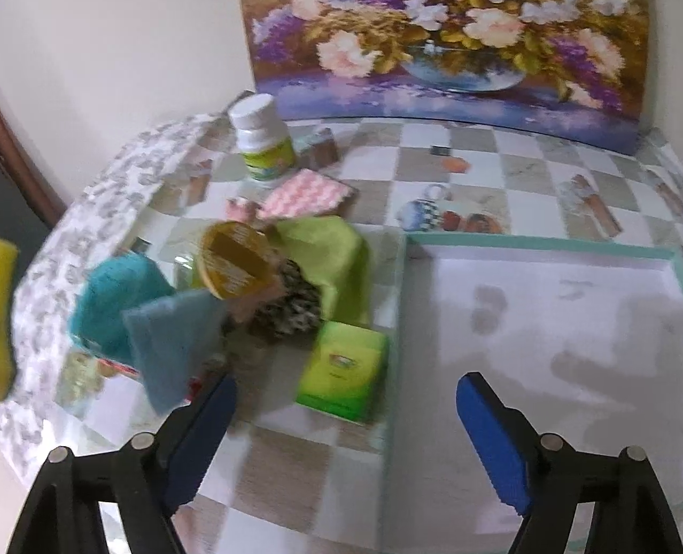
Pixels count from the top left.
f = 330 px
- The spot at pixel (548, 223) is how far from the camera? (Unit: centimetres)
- Somewhere near 27.7 cm.
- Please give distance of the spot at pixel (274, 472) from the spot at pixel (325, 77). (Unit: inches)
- Estimated: 18.7 in.
